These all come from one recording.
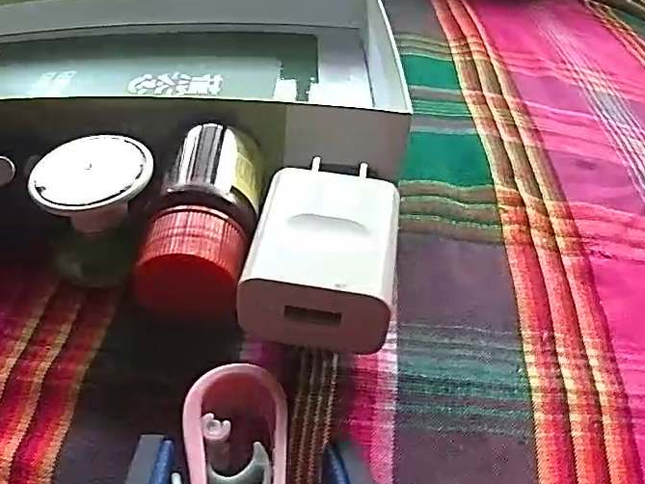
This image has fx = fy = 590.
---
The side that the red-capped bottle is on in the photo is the left.
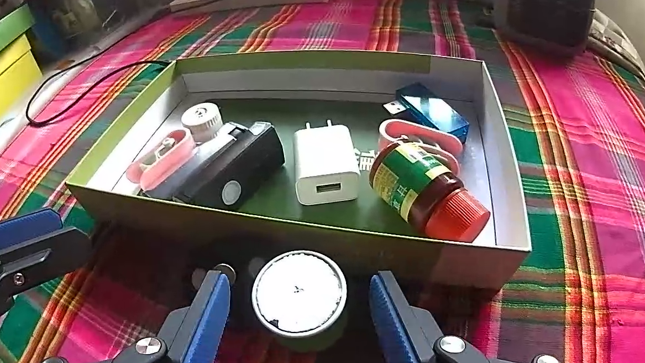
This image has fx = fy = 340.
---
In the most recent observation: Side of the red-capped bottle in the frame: right.
